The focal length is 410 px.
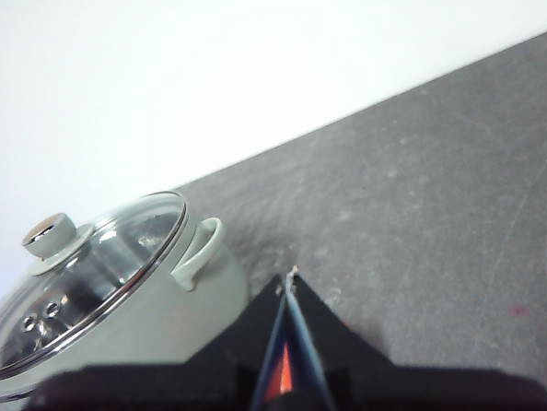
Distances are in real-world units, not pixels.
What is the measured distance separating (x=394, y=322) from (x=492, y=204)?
156mm

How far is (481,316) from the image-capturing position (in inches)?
12.06

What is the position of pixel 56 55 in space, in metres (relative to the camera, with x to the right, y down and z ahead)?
(-0.429, -0.297, 0.840)

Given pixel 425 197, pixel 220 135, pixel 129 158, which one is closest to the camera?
pixel 425 197

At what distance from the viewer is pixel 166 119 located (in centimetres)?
88.7

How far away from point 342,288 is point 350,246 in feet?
0.204

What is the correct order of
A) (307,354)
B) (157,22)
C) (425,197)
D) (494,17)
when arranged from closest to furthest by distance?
(307,354)
(425,197)
(494,17)
(157,22)

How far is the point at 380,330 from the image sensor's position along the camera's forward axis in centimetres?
34.5

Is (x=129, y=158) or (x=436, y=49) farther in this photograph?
(x=129, y=158)

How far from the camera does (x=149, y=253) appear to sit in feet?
1.684

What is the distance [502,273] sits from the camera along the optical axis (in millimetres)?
327

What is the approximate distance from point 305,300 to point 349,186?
469mm

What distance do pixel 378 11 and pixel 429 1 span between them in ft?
0.262

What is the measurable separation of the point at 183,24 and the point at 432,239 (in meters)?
0.599

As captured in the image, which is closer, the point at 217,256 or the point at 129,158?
the point at 217,256

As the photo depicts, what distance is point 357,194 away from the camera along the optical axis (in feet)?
1.757

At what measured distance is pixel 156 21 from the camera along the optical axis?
76.4 centimetres

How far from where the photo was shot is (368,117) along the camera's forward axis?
72.2cm

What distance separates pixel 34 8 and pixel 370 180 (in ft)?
2.330

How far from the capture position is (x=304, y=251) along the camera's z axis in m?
0.497

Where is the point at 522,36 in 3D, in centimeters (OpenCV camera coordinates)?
(39.4, -26.8, 64.7)

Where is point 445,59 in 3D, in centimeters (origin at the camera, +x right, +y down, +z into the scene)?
(29.0, -24.7, 69.6)

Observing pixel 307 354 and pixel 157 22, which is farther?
pixel 157 22
